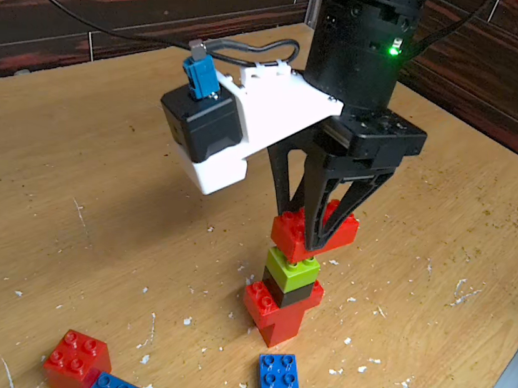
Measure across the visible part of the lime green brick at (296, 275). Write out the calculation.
Actual size: about 4.1 cm
Endpoints: (266, 265), (314, 281)
Apparent size = sqrt((314 - 266)^2 + (281 - 265)^2) = 51 px
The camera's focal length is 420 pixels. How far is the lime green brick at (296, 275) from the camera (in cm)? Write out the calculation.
Distance = focal length * actual size / apparent size = 420 * 4.1 / 51 = 33.8 cm
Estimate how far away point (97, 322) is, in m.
0.368
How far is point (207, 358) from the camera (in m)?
0.366
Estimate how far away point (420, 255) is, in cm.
51.0
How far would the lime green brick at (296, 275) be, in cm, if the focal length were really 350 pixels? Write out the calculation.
Distance = focal length * actual size / apparent size = 350 * 4.1 / 51 = 28.1 cm
